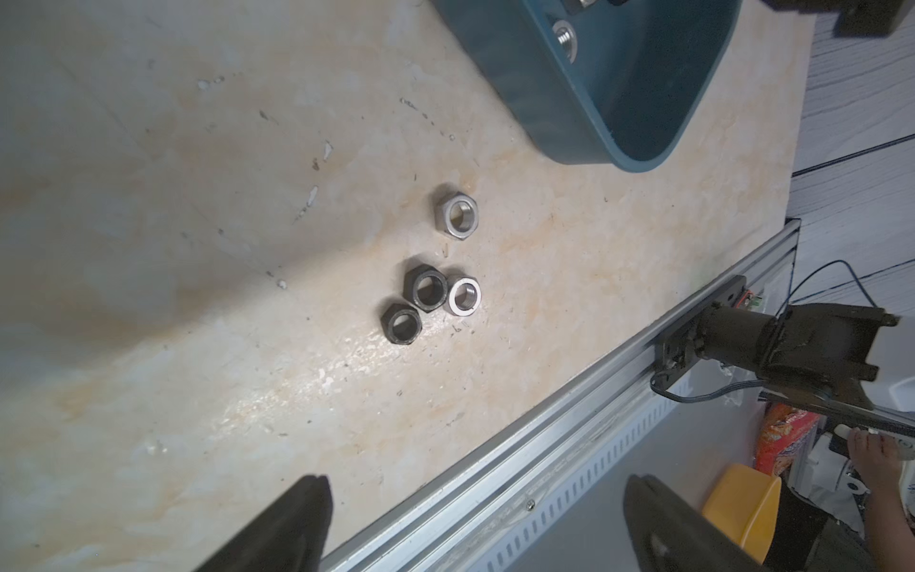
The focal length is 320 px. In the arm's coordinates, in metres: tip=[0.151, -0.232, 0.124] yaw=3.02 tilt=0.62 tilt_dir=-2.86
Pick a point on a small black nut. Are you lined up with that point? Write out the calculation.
Small black nut: pixel (401, 324)
Where the gripper would land, going straight down: (362, 355)
Error right in the picture ~ 0.022 m
Error up in the picture ~ 0.016 m
Picture right, in the arm's axes = (cos(yaw), sin(yaw)) = (cos(3.02), sin(3.02)) = (-0.993, 0.121)
Picture up, in the arm's axes = (-sin(yaw), cos(yaw)) = (-0.121, -0.993)
Move = error right * picture right + error up * picture up = 0.022 * (-0.993, 0.121) + 0.016 * (-0.121, -0.993) = (-0.024, -0.013) m
Goal = tip + move = (0.151, -0.232) + (-0.024, -0.013) = (0.127, -0.245) m
Length of the move = sqrt((-0.024)**2 + (-0.013)**2) = 0.027 m
Lined up (within 0.02 m)? 0.027 >= 0.02, so no
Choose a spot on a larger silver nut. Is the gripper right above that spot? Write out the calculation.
Larger silver nut: pixel (455, 211)
Where the gripper would land, going straight down: (362, 355)
Error right in the picture ~ 0.062 m
Error up in the picture ~ 0.077 m
Picture right, in the arm's axes = (cos(yaw), sin(yaw)) = (cos(3.02), sin(3.02)) = (-0.993, 0.121)
Picture up, in the arm's axes = (-sin(yaw), cos(yaw)) = (-0.121, -0.993)
Move = error right * picture right + error up * picture up = 0.062 * (-0.993, 0.121) + 0.077 * (-0.121, -0.993) = (-0.071, -0.069) m
Goal = tip + move = (0.151, -0.232) + (-0.071, -0.069) = (0.080, -0.301) m
Length of the move = sqrt((-0.071)**2 + (-0.069)**2) = 0.099 m
Lined up (within 0.02 m)? 0.099 >= 0.02, so no
